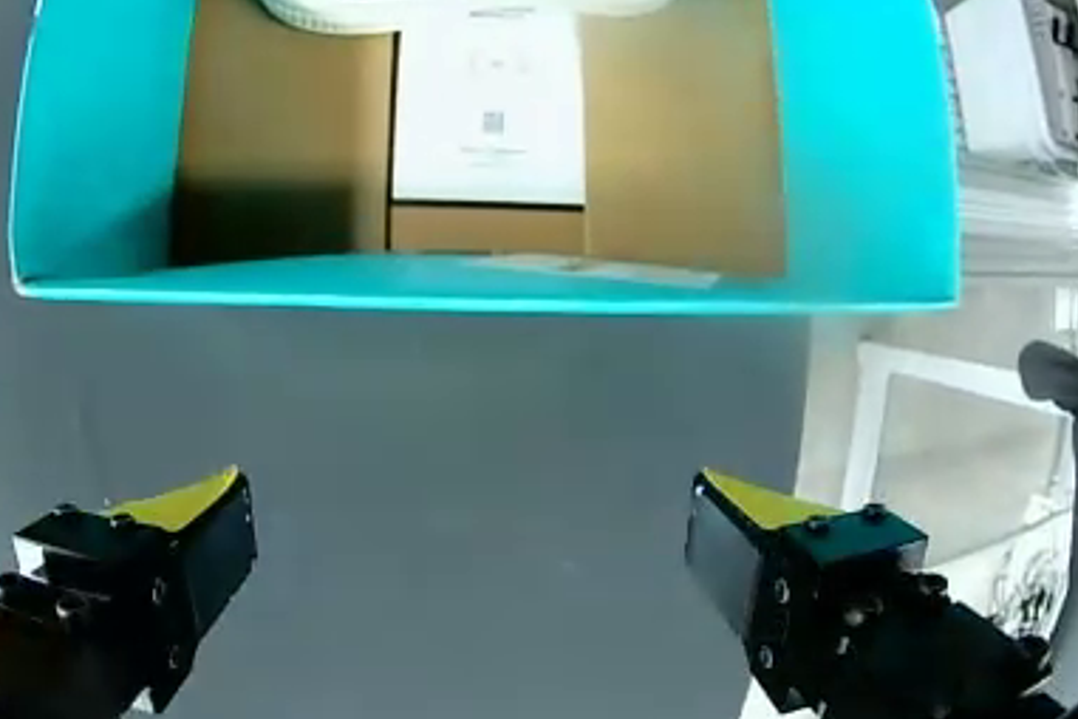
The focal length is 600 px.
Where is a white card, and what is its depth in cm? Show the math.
Position in the image: (490, 108)
Edge pixels: (397, 111), (581, 111)
Size in pixels = 581 - 397 = 184 px
Actual size ≈ 11.0 cm
Distance = focal length × actual size / size in pixels = 600 × 11.0 / 184 = 35.9 cm
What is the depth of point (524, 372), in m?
0.351
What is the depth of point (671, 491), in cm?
35.4
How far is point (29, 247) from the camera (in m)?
0.199
